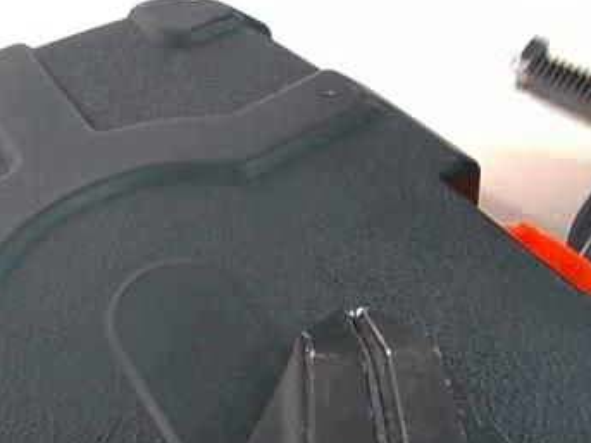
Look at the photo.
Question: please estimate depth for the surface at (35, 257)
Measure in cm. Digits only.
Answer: 12

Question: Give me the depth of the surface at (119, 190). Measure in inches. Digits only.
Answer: 5

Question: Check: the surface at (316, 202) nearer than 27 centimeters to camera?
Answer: yes

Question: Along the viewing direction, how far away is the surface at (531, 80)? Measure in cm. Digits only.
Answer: 18

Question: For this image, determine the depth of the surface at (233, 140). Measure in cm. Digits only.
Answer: 14

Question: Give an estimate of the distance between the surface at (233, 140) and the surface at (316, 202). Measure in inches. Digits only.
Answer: 1

